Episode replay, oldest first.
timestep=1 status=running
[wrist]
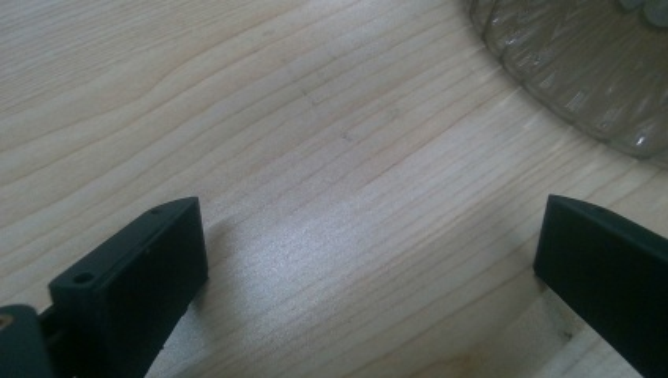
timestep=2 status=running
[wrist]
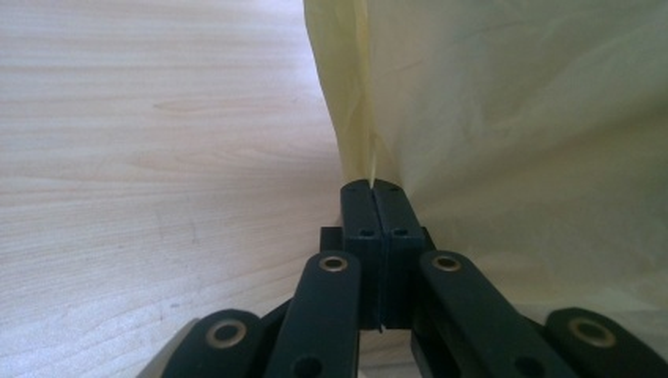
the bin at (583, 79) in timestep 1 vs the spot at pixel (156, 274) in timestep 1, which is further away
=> the bin at (583, 79) in timestep 1
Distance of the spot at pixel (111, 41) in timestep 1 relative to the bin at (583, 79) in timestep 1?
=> about 17.4 cm
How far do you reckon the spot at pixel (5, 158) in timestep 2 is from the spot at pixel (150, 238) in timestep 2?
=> about 10.8 cm
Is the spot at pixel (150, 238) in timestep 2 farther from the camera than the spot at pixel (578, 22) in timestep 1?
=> yes
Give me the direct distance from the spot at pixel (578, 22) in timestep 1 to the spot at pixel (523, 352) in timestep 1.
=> about 11.8 cm
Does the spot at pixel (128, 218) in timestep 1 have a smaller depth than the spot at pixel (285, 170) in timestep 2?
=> yes
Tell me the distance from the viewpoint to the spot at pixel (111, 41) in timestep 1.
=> about 12.8 cm
